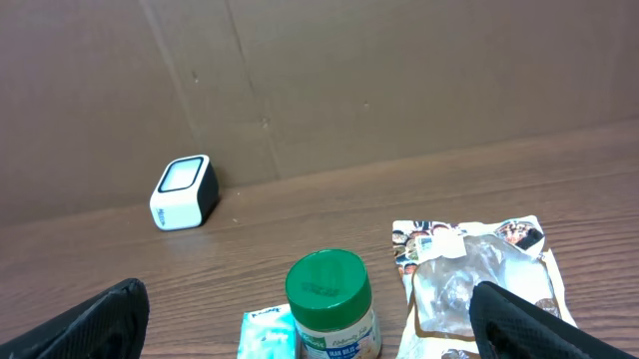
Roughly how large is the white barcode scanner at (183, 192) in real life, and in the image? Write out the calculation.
Real span ≈ 11.3 cm
Endpoints: (151, 198), (217, 187)
Apparent span = √((217 - 151)² + (198 - 187)²) = 67 px
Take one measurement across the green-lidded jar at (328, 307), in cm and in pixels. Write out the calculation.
Real span ≈ 5.9 cm
Endpoints: (293, 314), (372, 299)
Apparent span = √((372 - 293)² + (314 - 299)²) = 80 px
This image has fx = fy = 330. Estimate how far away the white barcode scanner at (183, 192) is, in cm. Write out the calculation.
Depth = focal length × real span / apparent span = 330 × 11.3 / 67 = 55.7 cm
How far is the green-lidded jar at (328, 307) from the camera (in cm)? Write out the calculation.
Depth = focal length × real span / apparent span = 330 × 5.9 / 80 = 24.3 cm
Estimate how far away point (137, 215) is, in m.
0.650
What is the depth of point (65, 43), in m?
0.578
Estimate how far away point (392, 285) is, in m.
0.335
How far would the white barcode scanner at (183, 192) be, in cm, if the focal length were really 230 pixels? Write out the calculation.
Depth = focal length × real span / apparent span = 230 × 11.3 / 67 = 38.8 cm
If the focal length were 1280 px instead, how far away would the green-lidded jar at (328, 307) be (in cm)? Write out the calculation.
Depth = focal length × real span / apparent span = 1280 × 5.9 / 80 = 94.4 cm
